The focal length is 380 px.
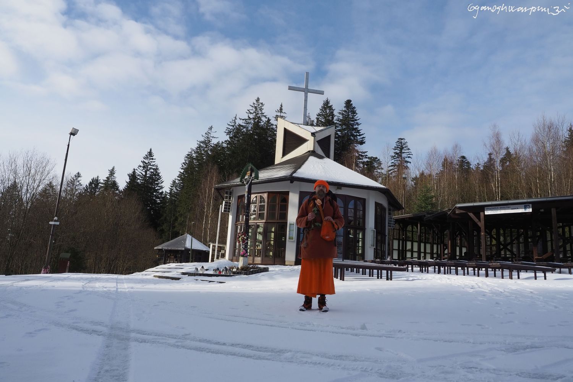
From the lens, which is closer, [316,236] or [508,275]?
[316,236]

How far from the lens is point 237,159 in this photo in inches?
1663

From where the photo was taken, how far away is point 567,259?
767 inches

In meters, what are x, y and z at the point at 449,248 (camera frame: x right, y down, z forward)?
(9.61, 3.39, 22.41)

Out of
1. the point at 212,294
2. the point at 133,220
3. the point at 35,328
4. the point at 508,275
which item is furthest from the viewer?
the point at 133,220

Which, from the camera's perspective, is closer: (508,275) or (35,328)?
(35,328)

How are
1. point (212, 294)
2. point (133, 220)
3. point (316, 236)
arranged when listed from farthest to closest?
point (133, 220), point (212, 294), point (316, 236)

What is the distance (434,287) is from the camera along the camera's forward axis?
8.45 m

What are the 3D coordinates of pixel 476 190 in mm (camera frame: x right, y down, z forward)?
(16852, -51, 33688)

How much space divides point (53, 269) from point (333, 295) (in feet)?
105

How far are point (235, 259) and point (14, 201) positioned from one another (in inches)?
734

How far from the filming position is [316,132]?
2241cm

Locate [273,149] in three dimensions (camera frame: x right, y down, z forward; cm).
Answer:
(-147, -477, 4375)

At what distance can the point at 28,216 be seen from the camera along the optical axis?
2766 cm

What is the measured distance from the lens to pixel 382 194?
2003 cm

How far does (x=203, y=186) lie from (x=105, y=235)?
33.6 feet

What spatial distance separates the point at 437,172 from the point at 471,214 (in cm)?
1990

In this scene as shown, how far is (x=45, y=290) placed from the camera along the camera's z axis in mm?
6789

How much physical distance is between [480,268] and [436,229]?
38.4 feet

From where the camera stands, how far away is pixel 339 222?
5.64 m

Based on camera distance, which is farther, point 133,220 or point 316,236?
point 133,220

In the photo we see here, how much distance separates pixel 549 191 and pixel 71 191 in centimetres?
3852

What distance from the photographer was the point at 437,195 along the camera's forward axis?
3447cm
